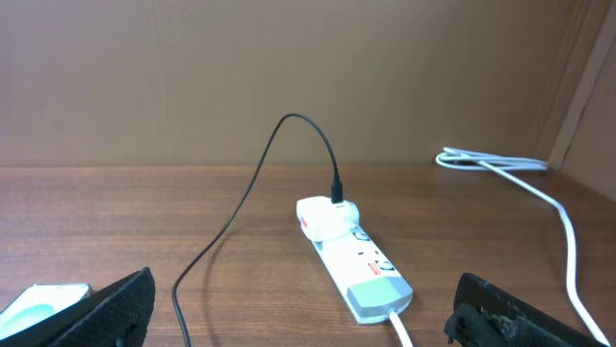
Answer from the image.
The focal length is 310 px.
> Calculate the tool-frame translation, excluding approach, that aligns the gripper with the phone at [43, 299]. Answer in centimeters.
Left 26.4 cm, then down 17.4 cm.
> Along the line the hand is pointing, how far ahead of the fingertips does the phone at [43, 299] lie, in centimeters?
15.7 cm.
